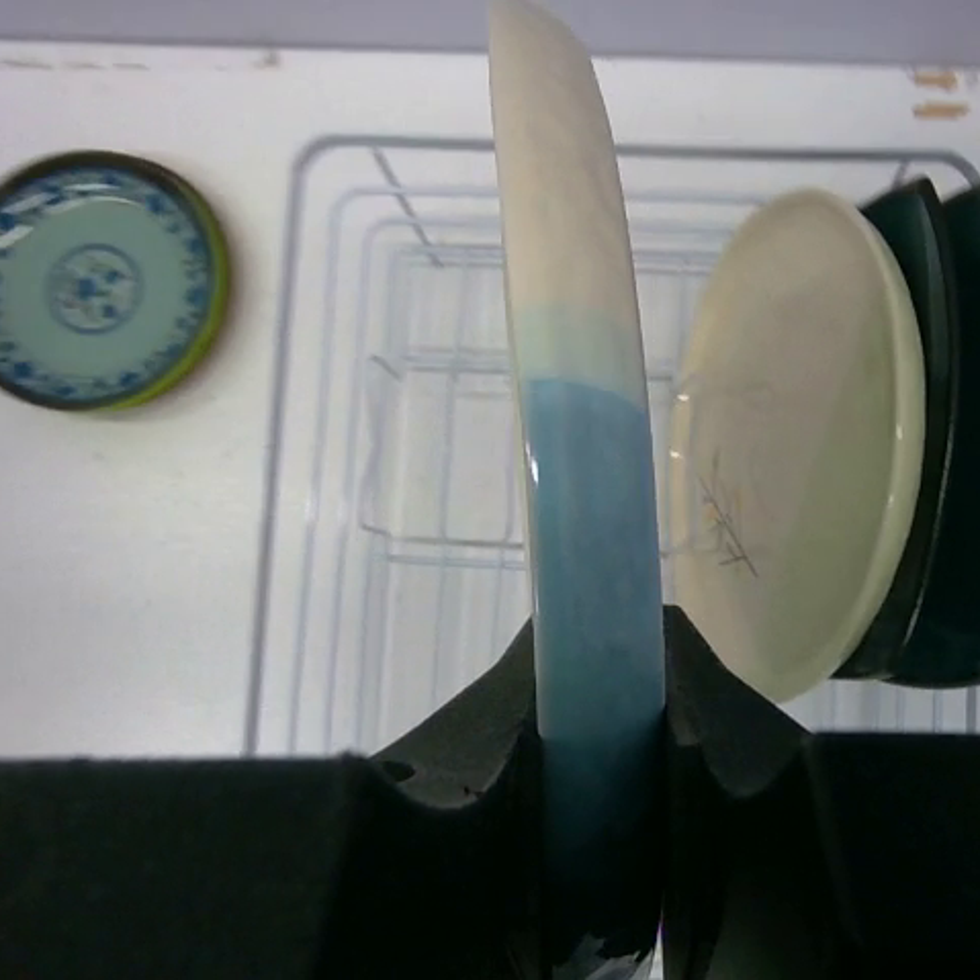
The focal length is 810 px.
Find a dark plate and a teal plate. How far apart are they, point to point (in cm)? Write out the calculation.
Dark plate: pixel (968, 616), depth ≈ 25.4 cm
Teal plate: pixel (93, 275), depth ≈ 45.8 cm
Gap across the image ≈ 44.4 cm
Depth gap = 45.8 - 25.4 = 20.4 cm
Distance = sqrt(gap across the image^2 + depth gap^2) = sqrt(44.4^2 + 20.4^2) = 48.9 cm
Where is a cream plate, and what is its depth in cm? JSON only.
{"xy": [800, 408], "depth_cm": 30.3}
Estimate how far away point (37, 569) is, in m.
0.463
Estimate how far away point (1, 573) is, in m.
0.464
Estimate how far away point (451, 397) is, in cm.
46.0
